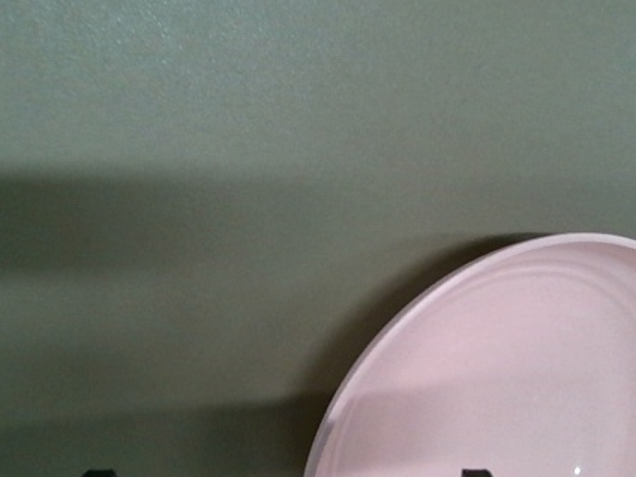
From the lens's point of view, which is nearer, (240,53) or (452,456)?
(240,53)

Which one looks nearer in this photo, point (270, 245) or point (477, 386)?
point (270, 245)

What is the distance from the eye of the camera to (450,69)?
19.9cm

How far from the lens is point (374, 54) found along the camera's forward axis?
190 millimetres

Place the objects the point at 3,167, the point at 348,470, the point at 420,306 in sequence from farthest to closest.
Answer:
the point at 348,470 → the point at 420,306 → the point at 3,167

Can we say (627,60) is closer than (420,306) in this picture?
No

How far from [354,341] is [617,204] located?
0.401 ft

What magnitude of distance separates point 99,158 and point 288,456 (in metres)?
0.122

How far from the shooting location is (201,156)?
0.588ft

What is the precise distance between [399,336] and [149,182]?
0.100 metres

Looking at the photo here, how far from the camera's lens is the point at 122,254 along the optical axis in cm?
17.7

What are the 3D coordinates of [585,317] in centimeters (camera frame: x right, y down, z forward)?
(10.9, 3.2, 23.3)

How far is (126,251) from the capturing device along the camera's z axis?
0.177 m

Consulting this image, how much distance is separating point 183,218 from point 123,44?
0.172ft

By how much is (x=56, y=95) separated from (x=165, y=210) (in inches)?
1.72

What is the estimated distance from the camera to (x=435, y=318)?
0.210m

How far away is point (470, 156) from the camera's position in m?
0.208

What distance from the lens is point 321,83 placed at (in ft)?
0.610

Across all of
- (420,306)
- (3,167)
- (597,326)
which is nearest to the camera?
(3,167)

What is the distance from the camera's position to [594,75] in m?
0.217

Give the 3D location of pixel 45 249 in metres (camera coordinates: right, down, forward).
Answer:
(-0.080, 0.003, 0.170)

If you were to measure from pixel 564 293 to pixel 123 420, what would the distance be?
0.553 feet

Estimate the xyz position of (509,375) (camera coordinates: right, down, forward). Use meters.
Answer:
(0.077, 0.055, 0.230)
